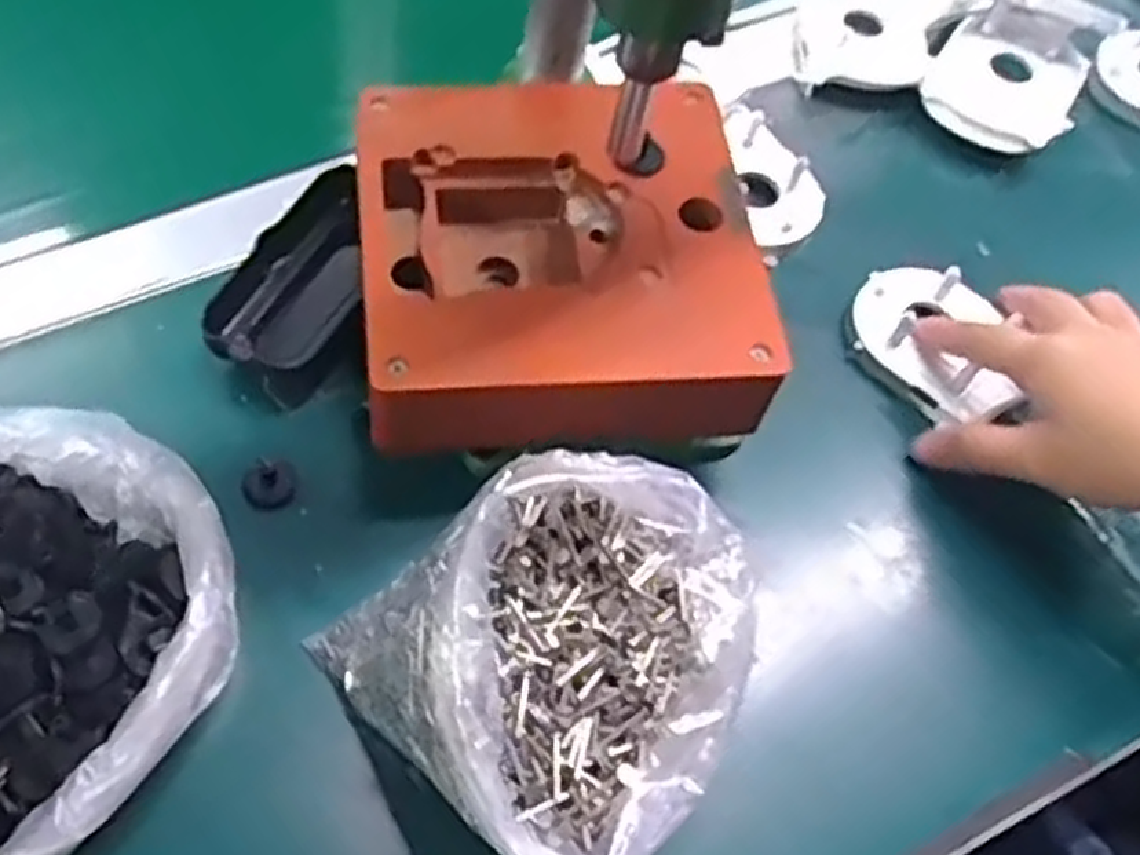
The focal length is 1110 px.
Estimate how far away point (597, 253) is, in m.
0.417
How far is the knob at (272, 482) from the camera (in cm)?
44.7
